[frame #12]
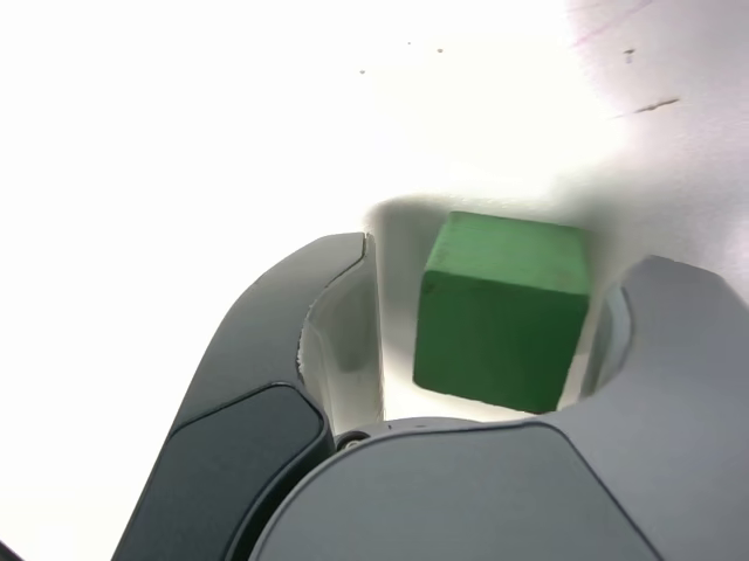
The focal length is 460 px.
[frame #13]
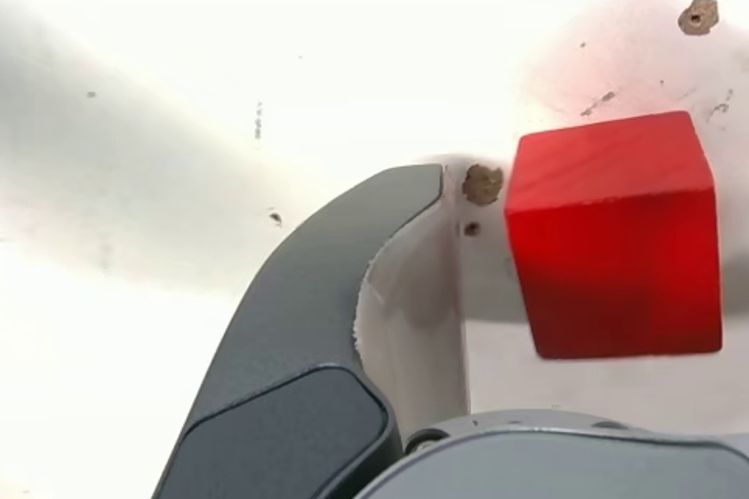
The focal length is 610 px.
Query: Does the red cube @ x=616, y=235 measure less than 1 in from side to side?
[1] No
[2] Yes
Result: [1]
